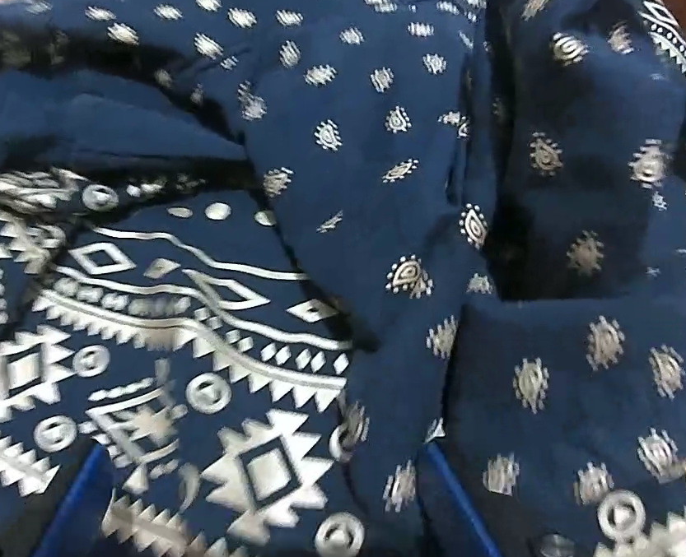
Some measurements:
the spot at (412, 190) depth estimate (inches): 6
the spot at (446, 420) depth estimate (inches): 5
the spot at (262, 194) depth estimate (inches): 8
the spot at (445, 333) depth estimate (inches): 5
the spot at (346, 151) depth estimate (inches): 7
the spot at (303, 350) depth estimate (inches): 6
